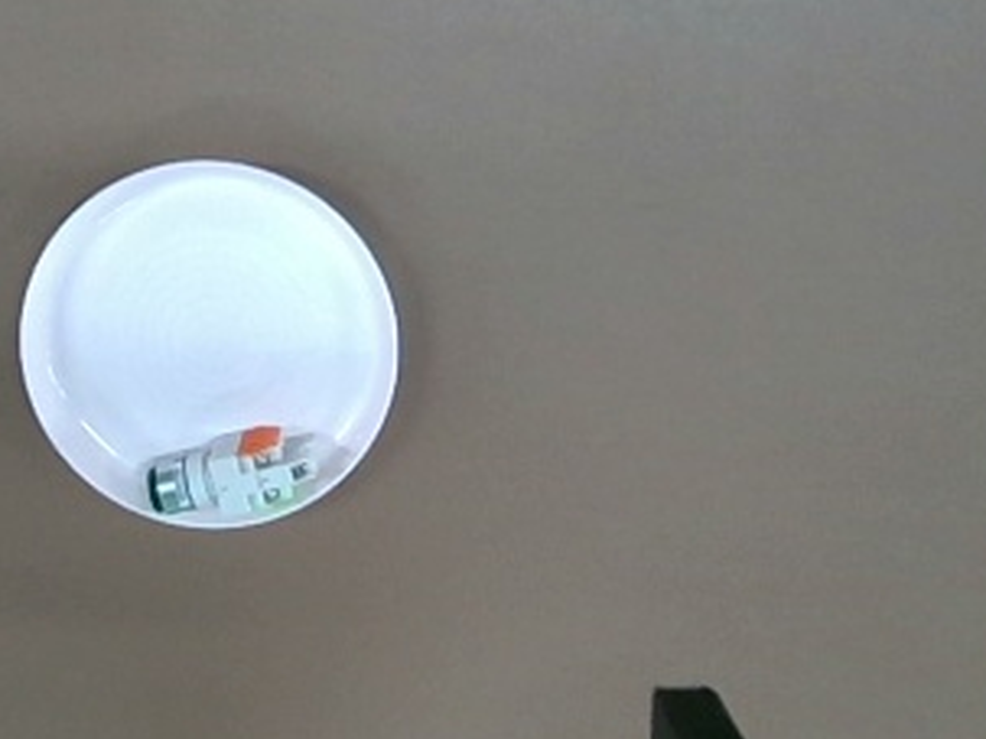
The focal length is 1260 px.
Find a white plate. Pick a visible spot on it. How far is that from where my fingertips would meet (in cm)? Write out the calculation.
Where the fingertips would meet: at (282, 714), depth ≈ 16.4 cm
White plate: at (209, 301), depth ≈ 62.3 cm
Ahead = object depth - fingertip depth = 62.3 - 16.4 = 45.9 cm
Right of the fingertips ≈ -6.6 cm
Down from the fingertips ≈ -3.7 cm
Total distance = √(ahead² + right² + down²) = √(45.9² + (-6.6)² + (-3.7)²) = 46.5 cm
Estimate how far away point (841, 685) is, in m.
0.65
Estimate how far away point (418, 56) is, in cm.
60.2
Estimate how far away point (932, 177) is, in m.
0.60
